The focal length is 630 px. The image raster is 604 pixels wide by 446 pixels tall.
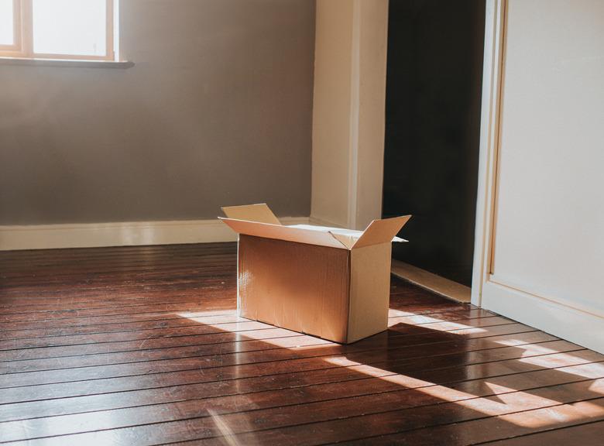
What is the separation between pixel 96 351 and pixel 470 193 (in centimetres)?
172

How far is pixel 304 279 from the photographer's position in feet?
6.33

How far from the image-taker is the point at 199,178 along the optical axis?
12.1 ft

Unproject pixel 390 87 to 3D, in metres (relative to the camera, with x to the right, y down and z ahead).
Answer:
(0.47, -0.71, 3.34)

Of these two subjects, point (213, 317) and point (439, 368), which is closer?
point (439, 368)

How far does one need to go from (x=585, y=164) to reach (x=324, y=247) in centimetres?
82

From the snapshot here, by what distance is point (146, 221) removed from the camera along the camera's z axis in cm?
361

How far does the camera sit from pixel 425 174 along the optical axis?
310 cm

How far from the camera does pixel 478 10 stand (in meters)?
2.65

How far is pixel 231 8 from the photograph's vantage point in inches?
143

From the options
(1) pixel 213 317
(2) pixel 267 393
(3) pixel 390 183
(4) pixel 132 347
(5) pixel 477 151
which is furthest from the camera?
(3) pixel 390 183

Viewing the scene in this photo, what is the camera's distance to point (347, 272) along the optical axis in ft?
5.98

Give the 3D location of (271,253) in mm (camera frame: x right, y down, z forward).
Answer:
(-96, 96, 2002)

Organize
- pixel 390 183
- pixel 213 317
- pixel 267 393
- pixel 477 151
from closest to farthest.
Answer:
pixel 267 393
pixel 213 317
pixel 477 151
pixel 390 183

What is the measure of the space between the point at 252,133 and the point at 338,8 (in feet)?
2.83

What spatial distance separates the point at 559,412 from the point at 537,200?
855 millimetres

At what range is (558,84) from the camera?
200 cm

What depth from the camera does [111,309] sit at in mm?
2244

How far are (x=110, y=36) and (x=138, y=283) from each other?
5.27ft

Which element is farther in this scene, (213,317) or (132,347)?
(213,317)

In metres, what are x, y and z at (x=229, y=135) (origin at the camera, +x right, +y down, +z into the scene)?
(-0.43, -0.51, 3.73)

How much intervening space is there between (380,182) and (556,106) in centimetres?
141

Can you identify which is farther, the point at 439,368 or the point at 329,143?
the point at 329,143
